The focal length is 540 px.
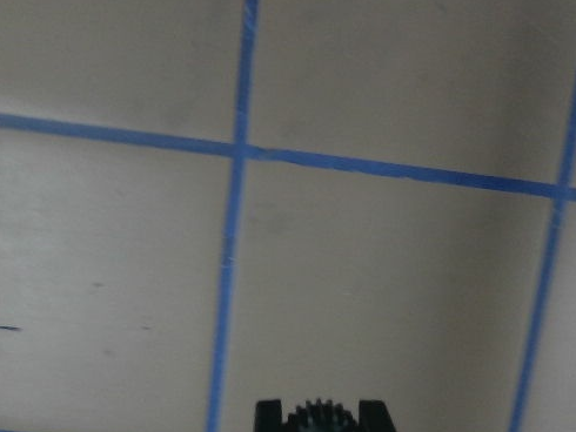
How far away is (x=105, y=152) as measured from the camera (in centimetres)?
38.8

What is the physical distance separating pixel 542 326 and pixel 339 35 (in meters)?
0.269

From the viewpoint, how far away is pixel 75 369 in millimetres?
410

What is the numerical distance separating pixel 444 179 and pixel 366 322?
0.122m

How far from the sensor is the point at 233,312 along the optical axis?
0.408 meters

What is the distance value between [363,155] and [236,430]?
0.769 ft

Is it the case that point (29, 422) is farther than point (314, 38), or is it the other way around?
point (29, 422)

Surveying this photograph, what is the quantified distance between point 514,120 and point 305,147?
0.500 feet

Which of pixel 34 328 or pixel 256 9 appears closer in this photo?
pixel 256 9

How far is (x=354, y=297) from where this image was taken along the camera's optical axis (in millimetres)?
410

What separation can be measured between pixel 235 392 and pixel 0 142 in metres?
0.252

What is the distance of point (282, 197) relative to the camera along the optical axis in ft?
1.304

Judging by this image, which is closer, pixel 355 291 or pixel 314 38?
pixel 314 38

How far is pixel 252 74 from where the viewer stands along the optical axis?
384mm

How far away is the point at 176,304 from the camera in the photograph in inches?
15.97

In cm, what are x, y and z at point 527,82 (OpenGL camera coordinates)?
(17.1, 9.5, -39.2)

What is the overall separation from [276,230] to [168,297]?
3.76 inches

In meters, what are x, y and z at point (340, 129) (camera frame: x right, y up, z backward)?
(0.037, 0.062, -0.392)

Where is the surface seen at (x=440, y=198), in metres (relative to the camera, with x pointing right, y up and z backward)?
(0.112, 0.012, -0.402)

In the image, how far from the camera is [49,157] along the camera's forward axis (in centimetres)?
38.7

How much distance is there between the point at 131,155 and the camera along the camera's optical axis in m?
0.389
